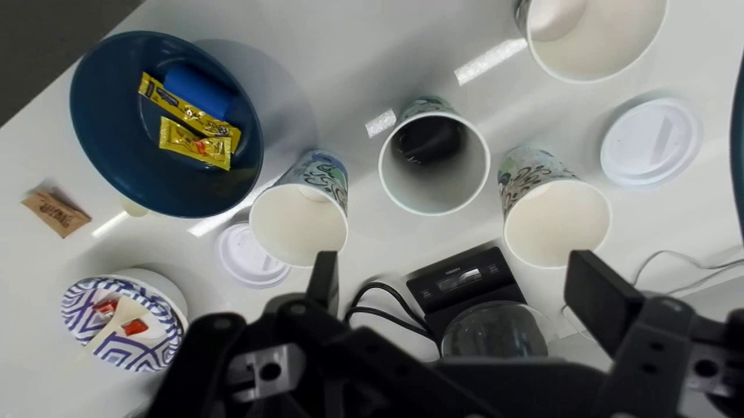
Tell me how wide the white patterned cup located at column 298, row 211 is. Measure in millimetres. about 103 mm
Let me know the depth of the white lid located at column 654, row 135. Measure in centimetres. about 42 cm
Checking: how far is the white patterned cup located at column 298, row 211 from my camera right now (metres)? about 0.42 m
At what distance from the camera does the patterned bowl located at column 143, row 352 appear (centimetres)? about 54 cm
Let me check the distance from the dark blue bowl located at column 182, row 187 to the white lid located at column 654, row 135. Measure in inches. about 19 in
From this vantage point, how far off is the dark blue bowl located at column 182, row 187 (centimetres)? about 45 cm
